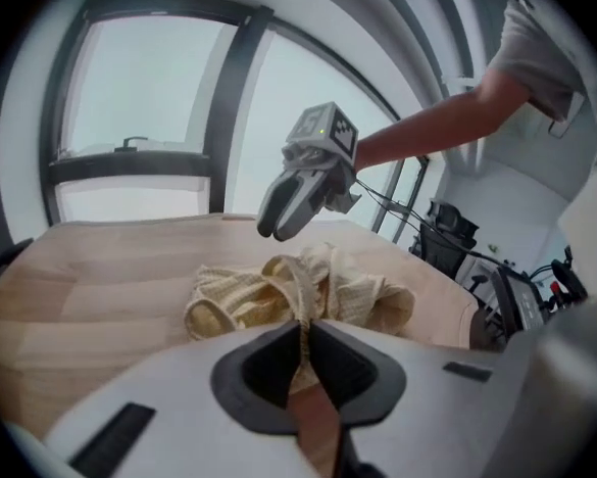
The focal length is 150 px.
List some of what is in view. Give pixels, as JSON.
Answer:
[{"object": "pants", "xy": [282, 292]}, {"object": "fabric", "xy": [304, 313]}]

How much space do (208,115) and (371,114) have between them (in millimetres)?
1224

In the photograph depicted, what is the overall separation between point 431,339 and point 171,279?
48.6 cm

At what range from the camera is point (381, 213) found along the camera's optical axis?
1.630 meters

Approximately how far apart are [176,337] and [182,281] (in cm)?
10.4

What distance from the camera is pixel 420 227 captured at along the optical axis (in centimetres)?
111.2

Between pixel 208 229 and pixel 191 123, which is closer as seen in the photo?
pixel 208 229

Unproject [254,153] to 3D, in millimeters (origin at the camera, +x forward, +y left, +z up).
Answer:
(774, 242, 470)

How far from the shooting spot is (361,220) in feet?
5.183

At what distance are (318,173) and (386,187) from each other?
1.730 m

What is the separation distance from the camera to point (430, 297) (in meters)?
0.334

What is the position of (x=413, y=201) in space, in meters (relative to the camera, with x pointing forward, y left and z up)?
(1.996, -1.764, 0.592)

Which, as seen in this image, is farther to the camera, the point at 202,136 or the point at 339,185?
the point at 202,136

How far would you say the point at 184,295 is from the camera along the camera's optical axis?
0.633ft

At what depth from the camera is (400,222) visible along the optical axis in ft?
7.164

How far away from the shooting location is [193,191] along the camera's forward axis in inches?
26.56

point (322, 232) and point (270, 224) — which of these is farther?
point (322, 232)

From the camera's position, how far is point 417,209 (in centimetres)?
197.0
